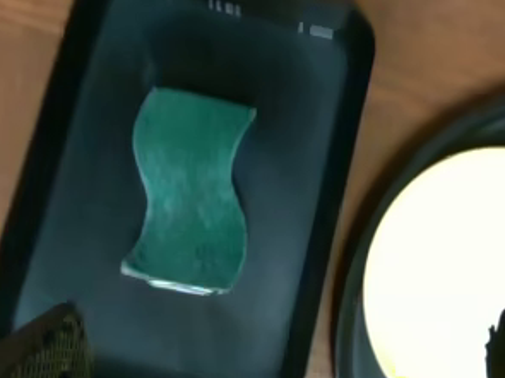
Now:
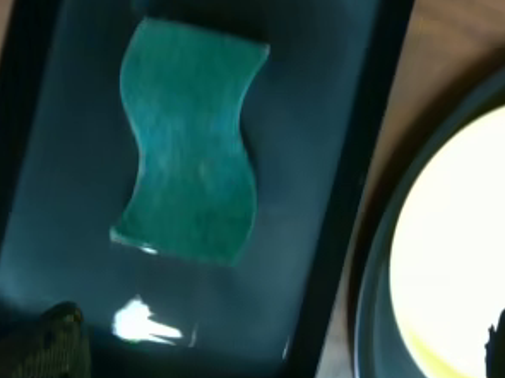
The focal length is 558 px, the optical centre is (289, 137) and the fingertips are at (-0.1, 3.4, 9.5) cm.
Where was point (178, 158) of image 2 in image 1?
[180, 201]
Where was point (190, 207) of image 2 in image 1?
[191, 243]
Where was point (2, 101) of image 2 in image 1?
[34, 157]
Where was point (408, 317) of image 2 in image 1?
[383, 346]
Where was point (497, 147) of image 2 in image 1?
[451, 191]
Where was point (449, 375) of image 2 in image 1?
out of view
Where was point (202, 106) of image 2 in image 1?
[201, 158]
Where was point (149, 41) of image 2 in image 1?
[157, 106]
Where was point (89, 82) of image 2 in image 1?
[104, 143]
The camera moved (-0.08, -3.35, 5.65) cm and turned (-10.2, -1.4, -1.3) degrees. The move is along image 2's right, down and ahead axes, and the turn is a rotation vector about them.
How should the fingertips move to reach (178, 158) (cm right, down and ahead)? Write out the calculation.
In image 1: (180, 201)
Lens distortion: small
Without the rotation = (180, 201) rotated by (10.2, 1.4, 1.3) degrees = (194, 99)
Disparity in y = 99 - 158 = -59 px
Pixels from centre = 99 - 137 = -38 px
Depth = (focal length * move down - pixels from centre * move ahead) / disparity = (558 * (-3.35) - (-38) * 5.65) / (-59) = (-1869.3 - (-214.7)) / (-59) = -1654.6 / (-59) = 28.0 cm
Right of the camera = (x - centre x) * depth / focal length = (178 - 289) * 28.0 / 558 = -5.6 cm
Down from the camera = (y - centre y) * depth / focal length = (158 - 137) * 28.0 / 558 = 1.1 cm
Offset = (right, down, depth) - fingertips = (-5.6, 1.1, 28.0) - (-0.1, 3.4, 9.5) = (-5.5, -2.3, 18.5) cm
Between the fingers? no
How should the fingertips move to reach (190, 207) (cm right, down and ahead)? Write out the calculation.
In image 1: (191, 243)
Lens distortion: small
Without the rotation = (191, 243) rotated by (10.2, 1.4, 1.3) degrees = (205, 140)
Disparity in y = 140 - 207 = -67 px
Pixels from centre = 140 - 137 = 3 px
Depth = (focal length * move down - pixels from centre * move ahead) / disparity = (558 * (-3.35) - 3 * 5.65) / (-67) = (-1869.3 - 16.95) / (-67) = -1886.25 / (-67) = 28.2 cm
Right of the camera = (x - centre x) * depth / focal length = (190 - 289) * 28.2 / 558 = -5.0 cm
Down from the camera = (y - centre y) * depth / focal length = (207 - 137) * 28.2 / 558 = 3.5 cm
Offset = (right, down, depth) - fingertips = (-5.0, 3.5, 28.2) - (-0.1, 3.4, 9.5) = (-4.9, 0.1, 18.7) cm
Between the fingers? no
